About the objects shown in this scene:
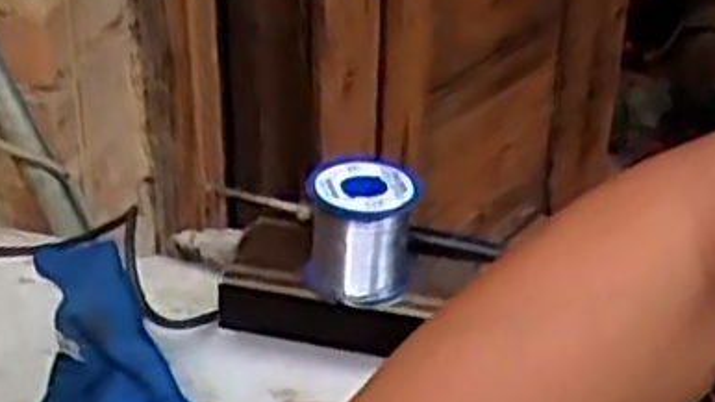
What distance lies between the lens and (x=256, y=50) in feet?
3.191

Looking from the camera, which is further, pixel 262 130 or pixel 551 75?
pixel 551 75

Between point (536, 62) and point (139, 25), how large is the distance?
1.433 feet

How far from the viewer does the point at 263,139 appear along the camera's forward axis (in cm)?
100.3

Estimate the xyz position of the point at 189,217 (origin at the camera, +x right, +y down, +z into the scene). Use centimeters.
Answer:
(-14.0, 1.4, 96.7)

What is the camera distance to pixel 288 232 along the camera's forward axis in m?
0.703

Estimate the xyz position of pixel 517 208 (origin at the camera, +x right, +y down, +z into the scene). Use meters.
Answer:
(0.175, 0.008, 1.248)

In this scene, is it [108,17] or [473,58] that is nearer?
[108,17]

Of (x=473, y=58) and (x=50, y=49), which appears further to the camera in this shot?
(x=473, y=58)

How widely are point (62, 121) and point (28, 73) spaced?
0.166 feet

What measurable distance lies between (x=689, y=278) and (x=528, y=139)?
0.828 metres

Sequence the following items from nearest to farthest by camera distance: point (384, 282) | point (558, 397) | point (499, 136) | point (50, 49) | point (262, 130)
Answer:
point (558, 397) < point (384, 282) < point (50, 49) < point (262, 130) < point (499, 136)

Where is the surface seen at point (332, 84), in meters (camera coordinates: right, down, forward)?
(-0.020, -0.093, 0.931)

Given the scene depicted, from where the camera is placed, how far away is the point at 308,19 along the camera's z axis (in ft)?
2.912

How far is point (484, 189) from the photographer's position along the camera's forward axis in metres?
1.175

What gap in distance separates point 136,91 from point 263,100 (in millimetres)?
126

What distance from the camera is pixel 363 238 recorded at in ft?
2.070

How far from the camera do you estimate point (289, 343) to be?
27.19 inches

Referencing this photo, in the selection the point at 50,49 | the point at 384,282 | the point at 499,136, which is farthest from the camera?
the point at 499,136

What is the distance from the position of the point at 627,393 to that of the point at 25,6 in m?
0.520

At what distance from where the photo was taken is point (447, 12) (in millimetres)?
995

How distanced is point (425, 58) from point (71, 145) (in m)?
0.319

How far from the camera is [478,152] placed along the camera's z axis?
44.95 inches
